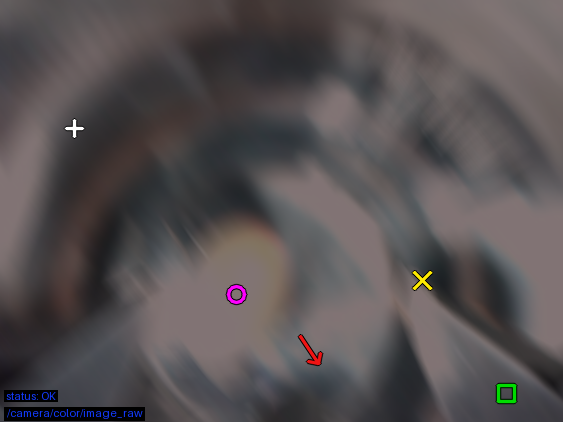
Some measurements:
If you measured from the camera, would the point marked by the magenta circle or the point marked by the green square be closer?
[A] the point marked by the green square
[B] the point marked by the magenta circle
A
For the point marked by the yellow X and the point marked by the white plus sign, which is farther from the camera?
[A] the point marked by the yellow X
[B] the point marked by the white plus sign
A
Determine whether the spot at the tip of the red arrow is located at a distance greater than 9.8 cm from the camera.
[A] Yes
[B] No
A
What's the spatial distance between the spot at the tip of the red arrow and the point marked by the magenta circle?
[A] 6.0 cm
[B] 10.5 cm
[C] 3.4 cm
A
